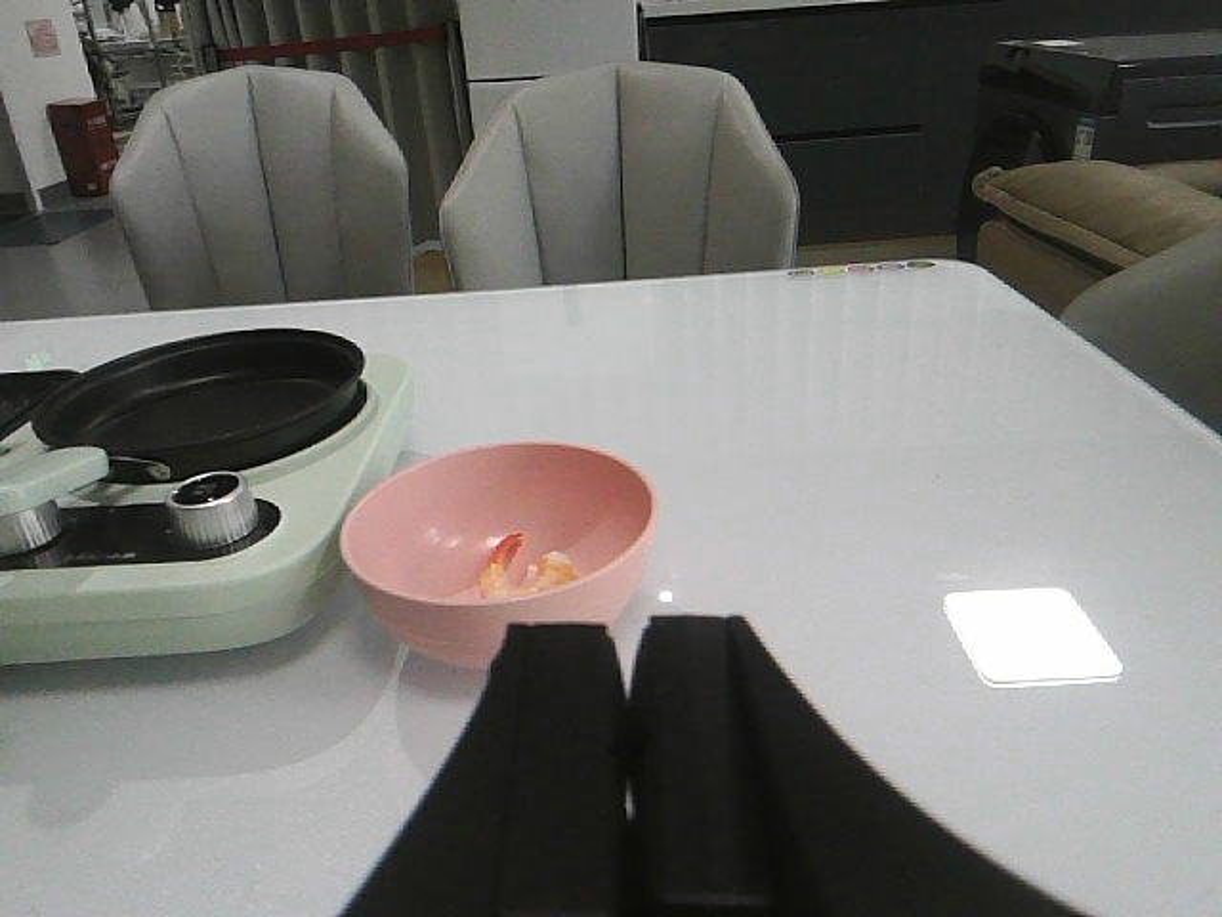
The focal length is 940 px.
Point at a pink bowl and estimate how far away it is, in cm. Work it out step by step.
Location: (417, 543)
Edge pixels: (367, 595), (651, 493)
Size in the image = √((651 − 367)² + (595 − 493)²) = 302 px
Actual size ≈ 12.6 cm
Distance = focal length × actual size ÷ size in the image = 940 × 12.6 ÷ 302 = 39.2 cm
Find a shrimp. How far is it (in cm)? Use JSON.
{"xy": [489, 581], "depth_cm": 43.0}
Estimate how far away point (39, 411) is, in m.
0.485
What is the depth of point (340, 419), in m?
0.482
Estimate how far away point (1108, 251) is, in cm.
127.9
